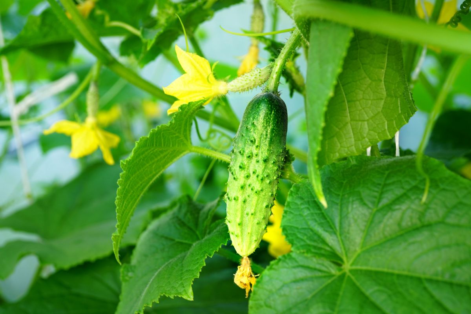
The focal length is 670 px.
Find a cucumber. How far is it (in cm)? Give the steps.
Pixel: (255, 170)
Endpoints: (241, 254), (269, 92)
Apparent size = √((269 - 241)² + (254 - 92)²) = 164 px
Physical size ≈ 8.8 cm
Depth = focal length · physical size / apparent size = 670 · 8.8 / 164 = 36.0 cm
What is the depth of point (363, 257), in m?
0.34
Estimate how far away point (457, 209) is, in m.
0.33
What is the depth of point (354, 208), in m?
0.35
